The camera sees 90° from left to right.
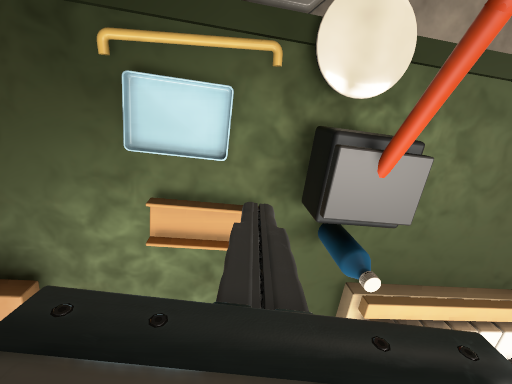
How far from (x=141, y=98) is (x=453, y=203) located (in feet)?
2.240

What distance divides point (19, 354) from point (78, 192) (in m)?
0.518

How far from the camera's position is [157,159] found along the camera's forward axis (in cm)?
48.0

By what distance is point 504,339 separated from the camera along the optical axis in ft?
1.989

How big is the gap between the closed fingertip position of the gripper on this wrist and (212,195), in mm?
319

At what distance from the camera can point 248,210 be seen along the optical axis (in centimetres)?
18.3

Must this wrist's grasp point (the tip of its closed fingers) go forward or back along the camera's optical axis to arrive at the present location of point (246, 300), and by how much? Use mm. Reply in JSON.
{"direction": "back", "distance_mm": 115}

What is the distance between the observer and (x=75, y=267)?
0.533 m

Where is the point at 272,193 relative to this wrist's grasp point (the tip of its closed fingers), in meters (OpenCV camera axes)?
(0.033, -0.017, 0.319)

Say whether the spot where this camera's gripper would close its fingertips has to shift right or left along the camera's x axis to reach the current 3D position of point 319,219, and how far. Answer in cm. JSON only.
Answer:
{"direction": "right", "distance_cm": 10.9}

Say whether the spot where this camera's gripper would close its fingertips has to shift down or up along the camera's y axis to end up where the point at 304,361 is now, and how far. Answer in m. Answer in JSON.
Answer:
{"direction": "down", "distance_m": 0.020}

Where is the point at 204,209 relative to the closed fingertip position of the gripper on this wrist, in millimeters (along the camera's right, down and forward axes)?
(-98, 13, 278)

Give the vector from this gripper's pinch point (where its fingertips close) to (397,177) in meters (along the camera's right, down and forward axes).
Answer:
(0.222, -0.043, 0.198)

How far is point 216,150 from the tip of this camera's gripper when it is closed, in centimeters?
30.2

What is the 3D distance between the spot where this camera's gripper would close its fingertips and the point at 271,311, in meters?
0.134

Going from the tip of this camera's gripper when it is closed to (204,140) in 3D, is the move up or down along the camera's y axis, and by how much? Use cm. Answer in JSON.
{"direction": "up", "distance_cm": 11.5}

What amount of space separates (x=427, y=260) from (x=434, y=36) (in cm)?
120.3

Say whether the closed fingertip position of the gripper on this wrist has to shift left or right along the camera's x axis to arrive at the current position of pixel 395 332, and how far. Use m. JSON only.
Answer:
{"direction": "right", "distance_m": 0.039}

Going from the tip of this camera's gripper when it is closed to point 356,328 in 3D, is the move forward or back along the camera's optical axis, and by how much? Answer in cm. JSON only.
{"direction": "back", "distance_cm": 13.5}

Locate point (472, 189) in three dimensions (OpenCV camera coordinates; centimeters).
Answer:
(48.3, -0.6, 57.4)
